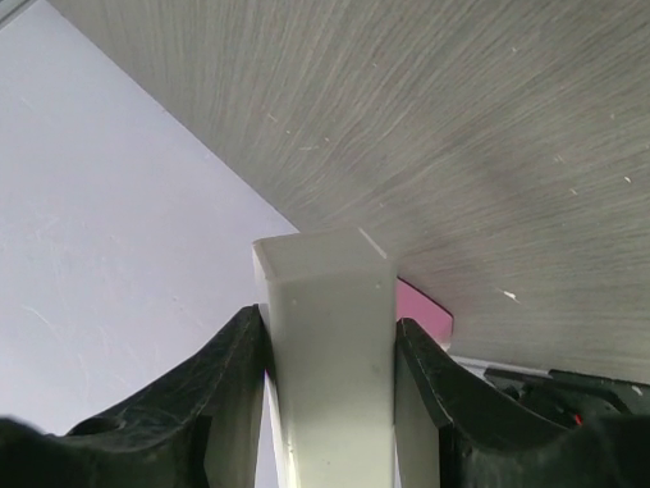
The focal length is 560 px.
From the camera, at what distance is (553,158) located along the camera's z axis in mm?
268

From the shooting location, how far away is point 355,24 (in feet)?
0.98

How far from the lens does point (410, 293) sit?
22.58 inches

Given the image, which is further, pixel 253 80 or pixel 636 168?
pixel 253 80

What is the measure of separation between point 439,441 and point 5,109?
0.80 metres

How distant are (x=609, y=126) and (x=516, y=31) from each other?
5.6 centimetres

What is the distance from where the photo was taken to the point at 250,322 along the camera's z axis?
0.13m

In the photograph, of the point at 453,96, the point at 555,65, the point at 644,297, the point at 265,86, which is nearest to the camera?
the point at 555,65

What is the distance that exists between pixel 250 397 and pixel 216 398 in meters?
0.03

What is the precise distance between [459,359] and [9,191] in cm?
60.7

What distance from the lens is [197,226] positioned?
76.5 centimetres

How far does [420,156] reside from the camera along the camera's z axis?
35.8 cm

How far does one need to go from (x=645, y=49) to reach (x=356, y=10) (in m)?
0.15

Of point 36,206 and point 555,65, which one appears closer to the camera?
point 555,65

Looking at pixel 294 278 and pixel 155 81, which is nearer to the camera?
pixel 294 278

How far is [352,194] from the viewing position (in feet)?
1.62

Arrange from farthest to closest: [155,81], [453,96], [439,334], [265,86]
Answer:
[155,81] > [439,334] > [265,86] > [453,96]

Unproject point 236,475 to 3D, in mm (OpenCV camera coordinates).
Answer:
(-15, 41, 96)

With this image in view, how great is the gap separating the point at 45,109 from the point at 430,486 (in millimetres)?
785

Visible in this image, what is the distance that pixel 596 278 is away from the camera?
0.33 m

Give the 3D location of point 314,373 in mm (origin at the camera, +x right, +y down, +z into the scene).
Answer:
(-2, 30, 126)

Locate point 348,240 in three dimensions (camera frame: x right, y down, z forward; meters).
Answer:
(0.006, -0.001, 0.132)

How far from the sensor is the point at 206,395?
86 millimetres
